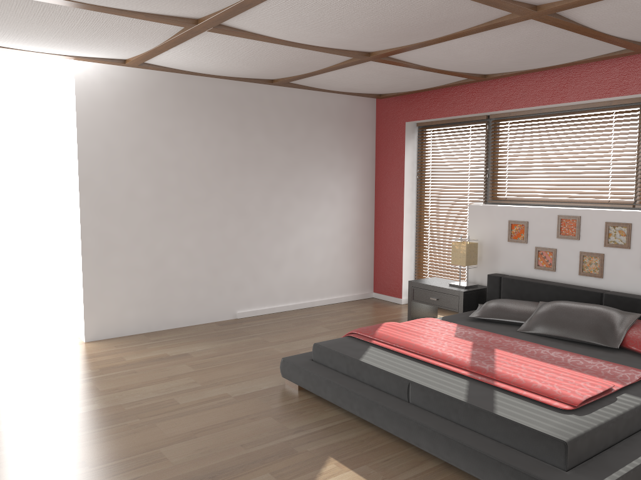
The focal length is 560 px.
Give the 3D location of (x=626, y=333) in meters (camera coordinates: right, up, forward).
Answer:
(2.05, -0.63, 3.72)

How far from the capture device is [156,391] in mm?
3740

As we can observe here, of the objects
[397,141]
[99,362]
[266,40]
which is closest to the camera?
[266,40]

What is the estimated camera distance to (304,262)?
6230 millimetres

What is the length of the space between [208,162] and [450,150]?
260cm

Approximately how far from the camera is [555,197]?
5067 mm

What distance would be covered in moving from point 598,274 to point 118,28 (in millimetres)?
3999

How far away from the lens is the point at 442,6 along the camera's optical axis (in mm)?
2989

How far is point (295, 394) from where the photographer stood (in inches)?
145

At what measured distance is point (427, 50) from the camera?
400cm

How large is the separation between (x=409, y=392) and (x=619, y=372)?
1195 millimetres

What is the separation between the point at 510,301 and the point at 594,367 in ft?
4.22

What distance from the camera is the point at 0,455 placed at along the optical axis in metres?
2.85

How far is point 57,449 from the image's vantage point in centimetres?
292

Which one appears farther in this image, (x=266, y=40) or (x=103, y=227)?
(x=103, y=227)

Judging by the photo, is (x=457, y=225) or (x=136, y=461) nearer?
(x=136, y=461)

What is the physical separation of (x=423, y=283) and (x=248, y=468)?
316 cm

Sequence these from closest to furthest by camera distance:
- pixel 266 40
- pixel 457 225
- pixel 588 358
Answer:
pixel 588 358, pixel 266 40, pixel 457 225

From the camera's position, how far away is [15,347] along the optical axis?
473 centimetres

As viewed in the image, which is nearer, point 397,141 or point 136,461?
point 136,461

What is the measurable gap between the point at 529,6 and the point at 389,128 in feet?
11.4

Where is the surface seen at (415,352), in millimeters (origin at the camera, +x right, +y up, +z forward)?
(603, -714, 3507)

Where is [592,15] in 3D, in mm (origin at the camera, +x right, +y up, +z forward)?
(1558, 1289, 3180)
